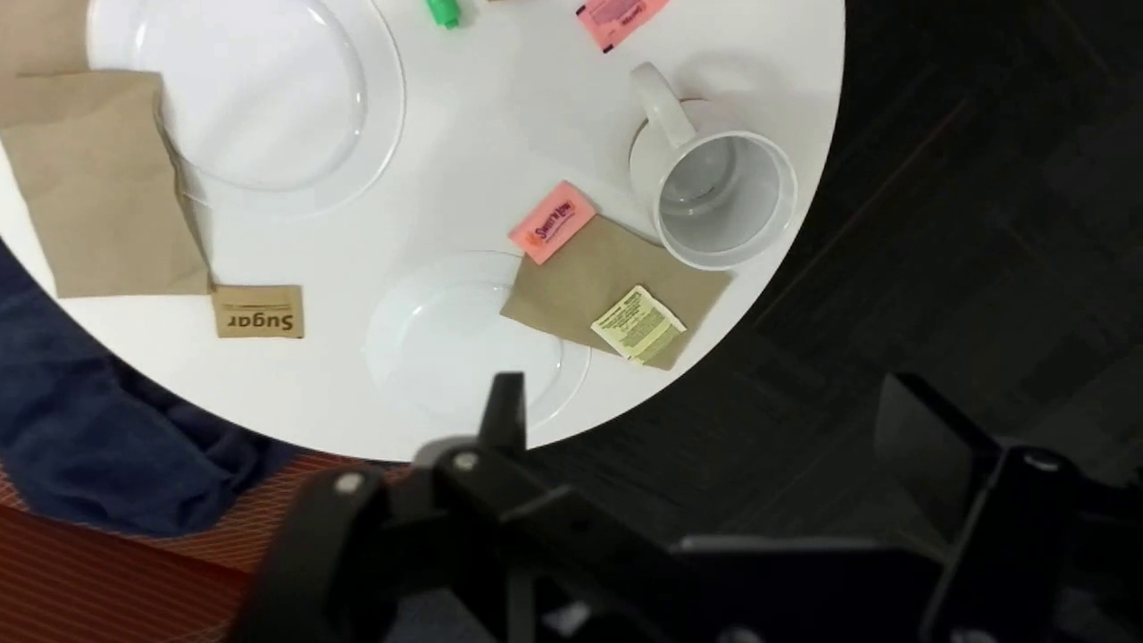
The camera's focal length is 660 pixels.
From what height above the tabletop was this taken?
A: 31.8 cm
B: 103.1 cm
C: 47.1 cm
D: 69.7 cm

C: 47.1 cm

